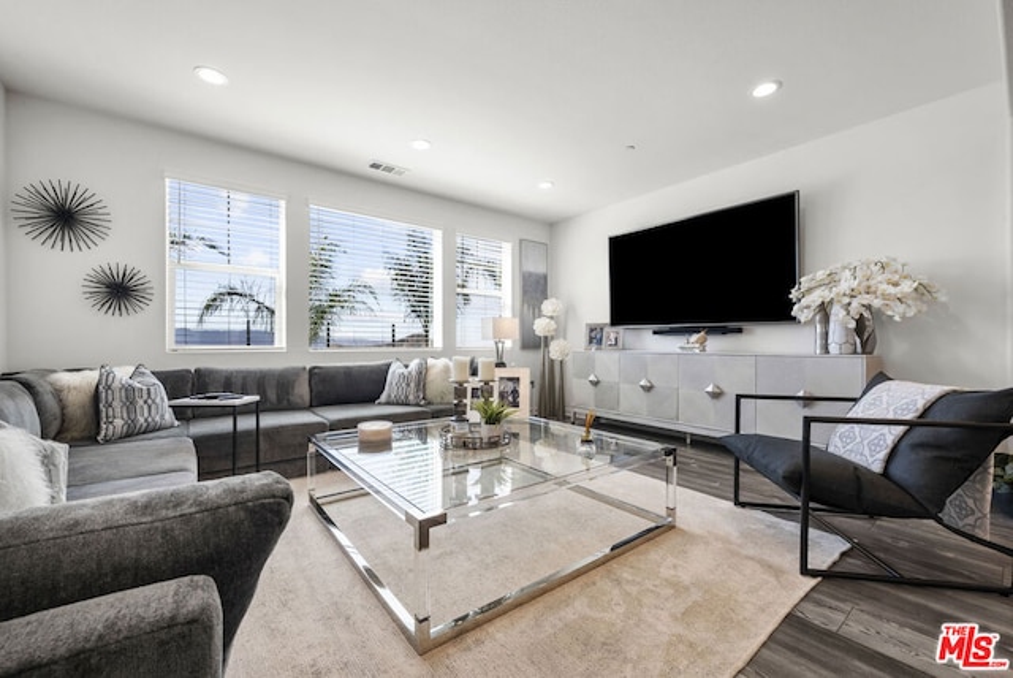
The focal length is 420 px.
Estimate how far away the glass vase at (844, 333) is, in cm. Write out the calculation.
Edge pixels: (836, 304), (836, 354)
Actual span ≈ 34.3 cm
Span in the image = 354 − 304 = 50 px
Depth = focal length × actual span / span in the image = 420 × 34.3 / 50 = 288.1 cm
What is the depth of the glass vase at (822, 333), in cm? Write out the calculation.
Edge pixels: (821, 307), (821, 355)
Actual span ≈ 34.4 cm
Span in the image = 355 − 307 = 48 px
Depth = focal length × actual span / span in the image = 420 × 34.4 / 48 = 301.0 cm
